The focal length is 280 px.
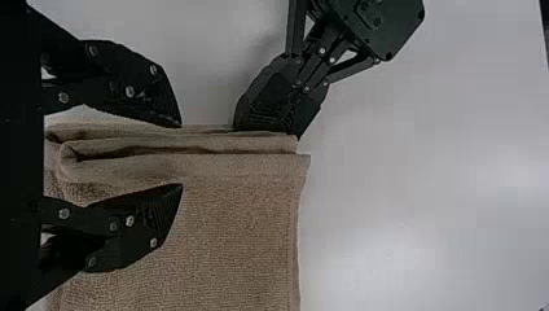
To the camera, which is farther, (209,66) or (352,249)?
(352,249)

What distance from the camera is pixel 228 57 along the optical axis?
0.256 meters

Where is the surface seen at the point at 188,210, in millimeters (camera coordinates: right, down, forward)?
(-76, 48, 238)

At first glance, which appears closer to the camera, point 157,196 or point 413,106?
point 157,196

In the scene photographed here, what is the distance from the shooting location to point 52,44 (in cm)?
11.1

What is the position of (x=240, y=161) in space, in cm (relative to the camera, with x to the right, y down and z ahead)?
(-3.2, 0.6, 23.3)

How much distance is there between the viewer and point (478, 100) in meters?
0.369

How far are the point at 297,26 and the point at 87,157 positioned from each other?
0.617ft

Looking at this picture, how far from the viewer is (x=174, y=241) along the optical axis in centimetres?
23.5

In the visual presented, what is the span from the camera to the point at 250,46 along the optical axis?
0.262 meters

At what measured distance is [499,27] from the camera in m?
0.378

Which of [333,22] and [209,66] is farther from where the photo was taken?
[209,66]

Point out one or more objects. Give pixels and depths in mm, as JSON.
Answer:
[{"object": "rolled folds", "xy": [214, 141], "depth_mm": 230}]

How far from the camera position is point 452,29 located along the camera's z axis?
0.348m

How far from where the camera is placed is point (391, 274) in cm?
33.0

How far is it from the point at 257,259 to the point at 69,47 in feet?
0.680

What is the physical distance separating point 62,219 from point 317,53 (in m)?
0.185
